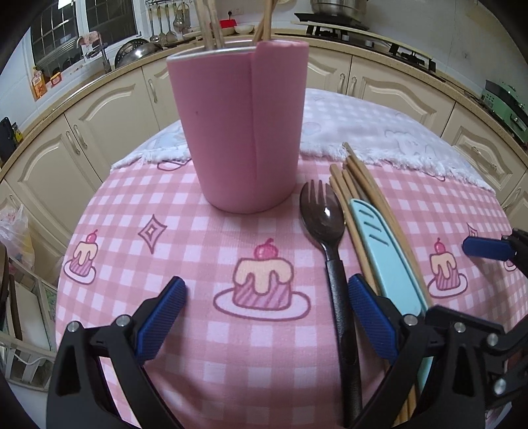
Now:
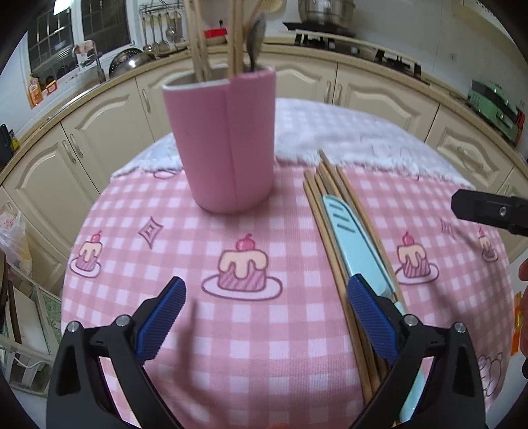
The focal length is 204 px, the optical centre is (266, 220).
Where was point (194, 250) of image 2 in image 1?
[203, 257]
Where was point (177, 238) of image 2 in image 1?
[183, 242]
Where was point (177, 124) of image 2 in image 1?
[186, 103]
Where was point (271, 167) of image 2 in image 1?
[296, 158]
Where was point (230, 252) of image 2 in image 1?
[248, 261]
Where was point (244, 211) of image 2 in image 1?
[263, 210]
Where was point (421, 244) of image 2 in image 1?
[451, 252]
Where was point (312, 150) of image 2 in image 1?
[336, 143]
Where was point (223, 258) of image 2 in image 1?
[239, 268]
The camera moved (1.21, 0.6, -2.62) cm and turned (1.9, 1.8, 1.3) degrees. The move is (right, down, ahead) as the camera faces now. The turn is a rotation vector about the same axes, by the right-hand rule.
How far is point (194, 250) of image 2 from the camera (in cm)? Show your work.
Match in image 1: (203, 257)
Lens distortion: small
Without the rotation = (203, 257) rotated by (-1.9, -1.8, -1.3) degrees = (196, 266)
Disparity in y = 266 - 250 = 16 px
Pixels from centre = 266 - 220 = 46 px
Depth = (focal length × move down - pixels from centre × move ahead) / disparity = (204 × 0.6 - 46 × (-2.62)) / 16 = (122.4 - (-120.52)) / 16 = 242.92 / 16 = 15.2 cm
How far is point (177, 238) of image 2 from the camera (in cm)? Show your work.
Match in image 1: (183, 242)
Lens distortion: too large to triangulate
Depth by eye ≈ 15.7 cm
